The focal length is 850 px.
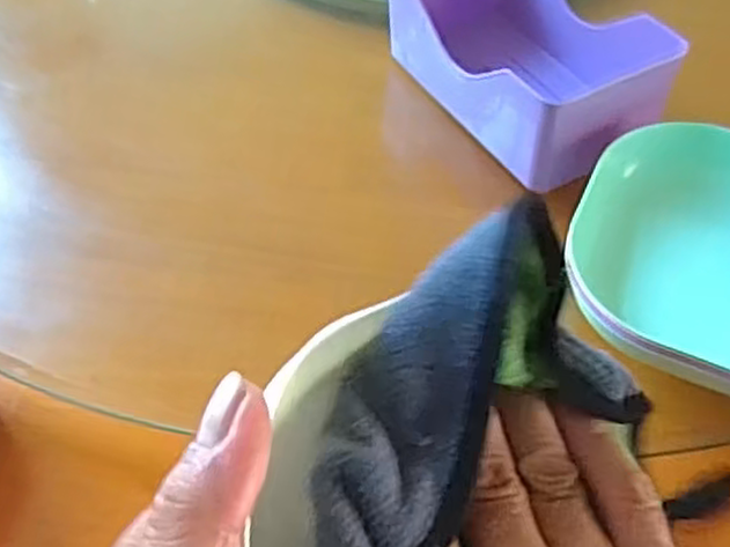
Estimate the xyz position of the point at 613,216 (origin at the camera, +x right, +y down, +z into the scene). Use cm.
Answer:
(11.2, -2.6, 38.1)

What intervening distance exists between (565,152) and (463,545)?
21.3 cm

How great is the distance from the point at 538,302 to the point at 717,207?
0.165m

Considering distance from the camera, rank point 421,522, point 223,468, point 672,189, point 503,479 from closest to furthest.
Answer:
point 223,468
point 421,522
point 503,479
point 672,189

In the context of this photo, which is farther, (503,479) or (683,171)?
(683,171)

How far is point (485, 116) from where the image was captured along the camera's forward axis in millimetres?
428

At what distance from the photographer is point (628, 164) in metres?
0.389

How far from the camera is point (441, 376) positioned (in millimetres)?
238

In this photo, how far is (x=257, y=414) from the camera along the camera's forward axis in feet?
0.686

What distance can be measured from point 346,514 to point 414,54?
0.302m

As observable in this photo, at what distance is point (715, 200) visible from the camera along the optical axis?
0.384 m

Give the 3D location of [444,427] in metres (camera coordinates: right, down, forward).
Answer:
(0.022, 0.042, 0.238)

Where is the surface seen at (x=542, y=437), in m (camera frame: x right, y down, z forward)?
(0.055, 0.051, 0.269)

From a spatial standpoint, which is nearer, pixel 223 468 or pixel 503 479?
pixel 223 468

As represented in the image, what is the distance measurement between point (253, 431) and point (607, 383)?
0.119 metres

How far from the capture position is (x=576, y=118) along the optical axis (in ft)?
1.260

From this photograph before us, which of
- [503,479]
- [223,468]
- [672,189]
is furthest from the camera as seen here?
[672,189]

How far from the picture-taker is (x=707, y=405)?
0.353 metres

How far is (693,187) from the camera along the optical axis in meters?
0.388

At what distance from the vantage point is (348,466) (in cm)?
22.5

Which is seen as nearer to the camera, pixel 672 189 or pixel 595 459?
pixel 595 459

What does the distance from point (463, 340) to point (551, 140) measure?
0.591 feet

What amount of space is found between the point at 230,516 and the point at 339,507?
0.034 meters
